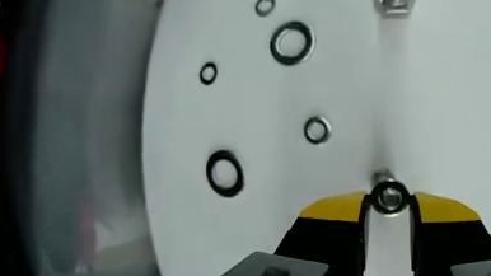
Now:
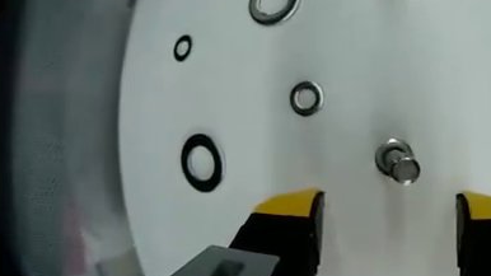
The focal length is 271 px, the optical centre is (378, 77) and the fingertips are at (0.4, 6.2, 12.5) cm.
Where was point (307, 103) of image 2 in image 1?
[317, 134]
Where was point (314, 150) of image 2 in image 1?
[322, 171]
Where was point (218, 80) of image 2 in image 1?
[241, 107]
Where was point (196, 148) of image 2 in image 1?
[220, 161]
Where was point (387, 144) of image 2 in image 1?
[381, 178]
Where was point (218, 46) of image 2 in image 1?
[241, 77]
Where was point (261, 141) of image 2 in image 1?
[278, 160]
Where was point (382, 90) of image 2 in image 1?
[379, 129]
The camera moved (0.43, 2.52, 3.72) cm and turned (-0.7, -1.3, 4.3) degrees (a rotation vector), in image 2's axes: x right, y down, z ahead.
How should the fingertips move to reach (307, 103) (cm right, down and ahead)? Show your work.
Match in image 1: (317, 134)
Lens distortion: too large to triangulate
Estimated depth ≈ 14.4 cm
Right of the camera = (x − centre x) × depth ÷ focal length = (307 − 378) × 14.4 ÷ 271 = -3.8 cm
Down from the camera = (y − centre y) × depth ÷ focal length = (103 − 77) × 14.4 ÷ 271 = 1.4 cm
From the fingertips = (right, down, depth) − fingertips = (-3.8, 1.4, 14.4) − (0.4, 6.2, 12.5) = (-4.2, -4.8, 1.9) cm
Is that point where the fingertips would close? no
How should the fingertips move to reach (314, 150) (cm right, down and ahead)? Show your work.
Match in image 1: (322, 171)
Lens distortion: too large to triangulate
Estimated depth ≈ 13.8 cm
Right of the camera ≈ -3.4 cm
Down from the camera ≈ 3.9 cm
From the fingertips = (right, down, depth) − fingertips = (-3.4, 3.9, 13.8) − (0.4, 6.2, 12.5) = (-3.8, -2.3, 1.3) cm
Is that point where the fingertips would close? no
